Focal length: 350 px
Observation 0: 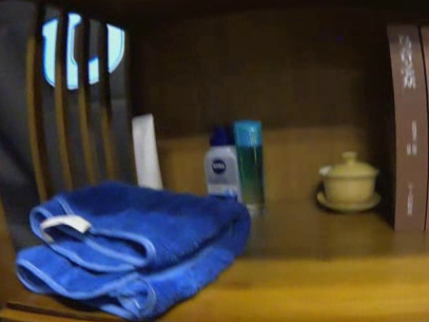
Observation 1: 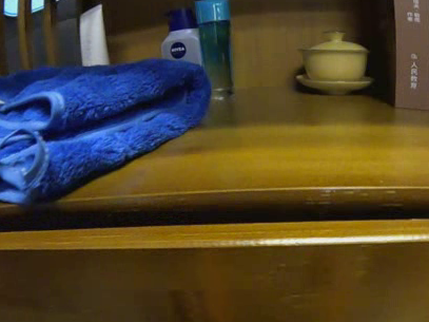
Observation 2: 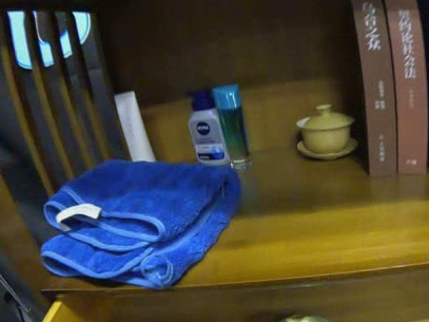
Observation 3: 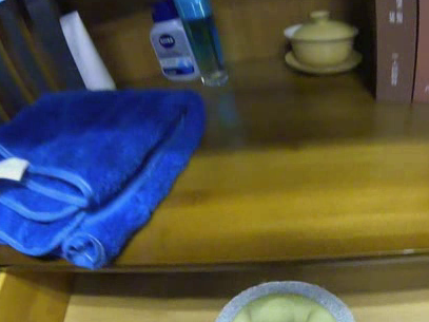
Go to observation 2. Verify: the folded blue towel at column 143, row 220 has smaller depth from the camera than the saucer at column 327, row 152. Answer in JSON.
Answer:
{"answer": true}
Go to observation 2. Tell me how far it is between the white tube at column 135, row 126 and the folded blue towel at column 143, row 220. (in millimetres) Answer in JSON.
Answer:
{"answer_mm": 254}
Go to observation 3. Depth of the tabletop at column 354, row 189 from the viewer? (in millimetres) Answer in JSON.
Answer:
{"answer_mm": 218}
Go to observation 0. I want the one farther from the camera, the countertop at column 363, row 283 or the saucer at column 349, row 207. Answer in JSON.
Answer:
{"answer": "saucer"}
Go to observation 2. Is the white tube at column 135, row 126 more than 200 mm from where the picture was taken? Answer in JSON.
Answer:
{"answer": true}
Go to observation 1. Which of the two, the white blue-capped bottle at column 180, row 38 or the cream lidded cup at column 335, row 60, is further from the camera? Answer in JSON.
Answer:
{"answer": "white blue-capped bottle"}
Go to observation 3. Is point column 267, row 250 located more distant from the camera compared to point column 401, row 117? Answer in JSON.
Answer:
{"answer": false}
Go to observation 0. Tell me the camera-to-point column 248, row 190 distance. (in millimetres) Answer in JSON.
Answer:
{"answer_mm": 475}
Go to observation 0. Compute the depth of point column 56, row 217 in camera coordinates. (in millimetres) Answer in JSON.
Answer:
{"answer_mm": 300}
